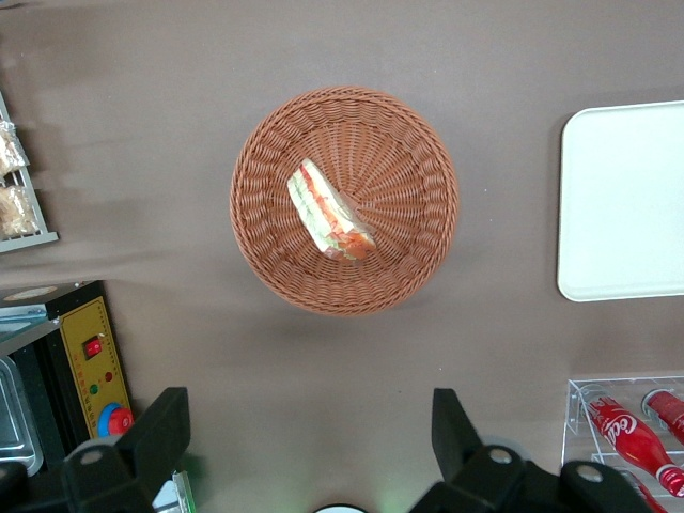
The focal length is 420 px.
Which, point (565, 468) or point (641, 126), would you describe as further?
point (641, 126)

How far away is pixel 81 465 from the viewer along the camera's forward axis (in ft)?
0.329

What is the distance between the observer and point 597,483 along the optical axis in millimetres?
91

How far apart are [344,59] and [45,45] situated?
1.314ft

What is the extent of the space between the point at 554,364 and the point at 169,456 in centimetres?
62.8

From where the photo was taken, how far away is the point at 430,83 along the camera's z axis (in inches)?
21.49

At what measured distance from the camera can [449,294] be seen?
609mm

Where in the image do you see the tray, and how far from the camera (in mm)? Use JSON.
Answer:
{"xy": [625, 204], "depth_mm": 570}

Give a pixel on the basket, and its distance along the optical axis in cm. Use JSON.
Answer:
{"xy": [267, 257], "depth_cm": 57.0}

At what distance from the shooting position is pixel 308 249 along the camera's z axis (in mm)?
589

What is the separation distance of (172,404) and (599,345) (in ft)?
2.156

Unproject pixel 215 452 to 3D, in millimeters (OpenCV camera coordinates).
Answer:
(-215, 316, 683)

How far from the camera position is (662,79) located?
534 mm

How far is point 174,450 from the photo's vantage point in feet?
0.445

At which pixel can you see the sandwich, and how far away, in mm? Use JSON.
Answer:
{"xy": [328, 212], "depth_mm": 485}

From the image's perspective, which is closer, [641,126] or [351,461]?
[641,126]

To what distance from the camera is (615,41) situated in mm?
527

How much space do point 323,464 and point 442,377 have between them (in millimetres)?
247

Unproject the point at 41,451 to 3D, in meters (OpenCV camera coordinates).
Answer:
(-0.388, 0.242, 0.527)

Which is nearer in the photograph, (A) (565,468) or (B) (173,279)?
(A) (565,468)
